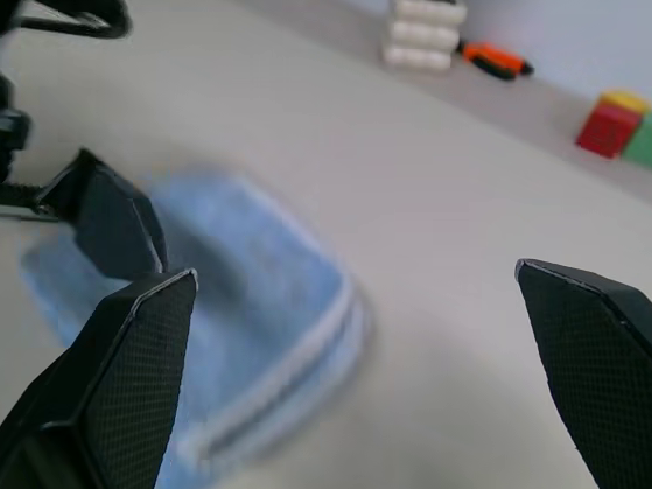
What's the range from the camera to the towel seen at (251,348)? Answer in a sentence.
Answer: Looking through the camera, the towel seen at (251,348) is about 0.210 m away.
